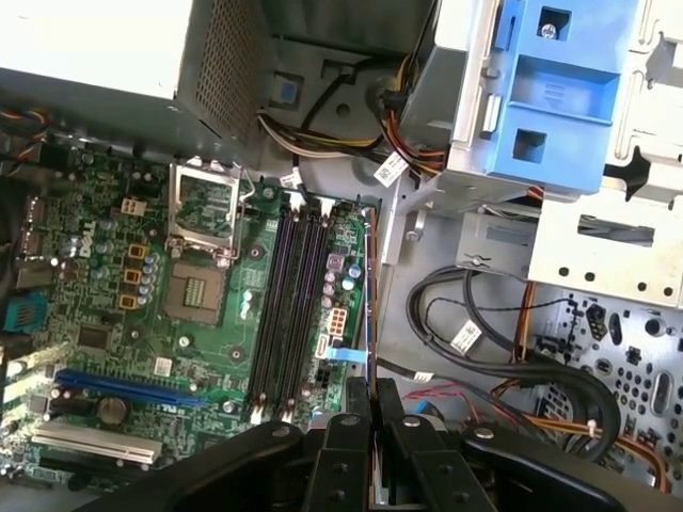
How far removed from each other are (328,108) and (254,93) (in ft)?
0.208

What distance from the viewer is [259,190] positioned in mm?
302

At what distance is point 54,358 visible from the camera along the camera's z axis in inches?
12.07

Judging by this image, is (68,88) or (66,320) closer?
(68,88)

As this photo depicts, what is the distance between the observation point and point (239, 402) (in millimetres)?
307

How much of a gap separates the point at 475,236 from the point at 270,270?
140 mm

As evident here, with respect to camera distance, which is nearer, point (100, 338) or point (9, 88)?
point (9, 88)

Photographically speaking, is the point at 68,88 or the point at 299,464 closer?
the point at 299,464

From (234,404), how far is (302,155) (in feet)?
0.616

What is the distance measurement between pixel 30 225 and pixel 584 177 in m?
0.347

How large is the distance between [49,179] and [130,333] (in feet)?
0.390

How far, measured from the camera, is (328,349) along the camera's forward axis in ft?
0.935

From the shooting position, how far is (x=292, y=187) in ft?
1.010

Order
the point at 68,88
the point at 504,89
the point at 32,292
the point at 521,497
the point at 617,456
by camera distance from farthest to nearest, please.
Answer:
the point at 32,292 → the point at 617,456 → the point at 68,88 → the point at 504,89 → the point at 521,497

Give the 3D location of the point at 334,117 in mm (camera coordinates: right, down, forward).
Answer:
(-6, -105, 311)

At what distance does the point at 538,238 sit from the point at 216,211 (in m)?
0.222

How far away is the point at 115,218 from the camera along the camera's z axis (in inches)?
11.93

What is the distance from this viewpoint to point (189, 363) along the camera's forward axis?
307 millimetres

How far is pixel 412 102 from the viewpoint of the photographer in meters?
0.220

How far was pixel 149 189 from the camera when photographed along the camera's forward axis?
0.990ft

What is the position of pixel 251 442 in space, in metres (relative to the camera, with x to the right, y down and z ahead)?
(-0.022, 0.044, 0.101)

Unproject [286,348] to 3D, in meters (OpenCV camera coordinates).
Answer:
(-0.040, 0.062, 0.301)

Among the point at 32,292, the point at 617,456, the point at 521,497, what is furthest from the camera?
the point at 32,292
